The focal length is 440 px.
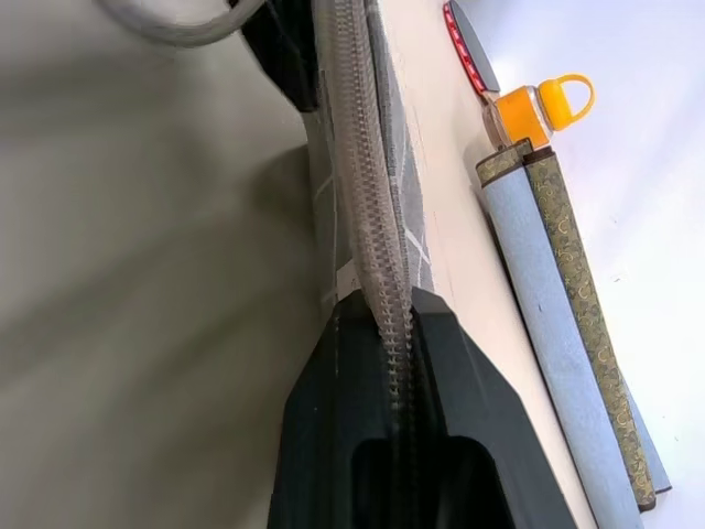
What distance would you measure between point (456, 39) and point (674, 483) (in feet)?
2.01

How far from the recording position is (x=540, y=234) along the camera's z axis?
0.37m

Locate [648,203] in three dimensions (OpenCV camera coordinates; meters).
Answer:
(0.431, -0.087, 0.613)

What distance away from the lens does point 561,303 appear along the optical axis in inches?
14.83

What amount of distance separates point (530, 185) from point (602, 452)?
0.793 ft

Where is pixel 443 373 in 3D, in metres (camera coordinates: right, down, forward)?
(0.014, 0.016, 0.063)

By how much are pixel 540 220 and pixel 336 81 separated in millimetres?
343

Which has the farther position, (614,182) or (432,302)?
(614,182)

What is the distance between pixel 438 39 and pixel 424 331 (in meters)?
0.51

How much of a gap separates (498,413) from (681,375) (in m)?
0.65

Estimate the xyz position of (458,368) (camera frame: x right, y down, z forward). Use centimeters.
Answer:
(1.7, 1.5, 6.4)

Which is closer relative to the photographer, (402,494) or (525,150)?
(402,494)

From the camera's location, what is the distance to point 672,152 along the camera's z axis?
1.968ft

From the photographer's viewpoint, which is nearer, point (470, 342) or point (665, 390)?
point (470, 342)

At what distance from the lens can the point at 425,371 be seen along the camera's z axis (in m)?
0.06

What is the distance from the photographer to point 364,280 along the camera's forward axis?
7.1 centimetres

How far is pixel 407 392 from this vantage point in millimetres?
68

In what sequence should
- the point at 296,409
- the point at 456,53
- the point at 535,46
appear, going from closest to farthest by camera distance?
the point at 296,409, the point at 456,53, the point at 535,46

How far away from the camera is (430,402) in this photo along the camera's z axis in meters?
0.06

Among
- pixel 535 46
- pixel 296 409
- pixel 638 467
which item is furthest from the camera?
pixel 535 46

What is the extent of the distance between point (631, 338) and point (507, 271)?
12.98 inches

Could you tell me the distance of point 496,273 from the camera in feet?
1.22

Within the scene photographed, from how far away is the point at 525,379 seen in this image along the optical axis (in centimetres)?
35.2
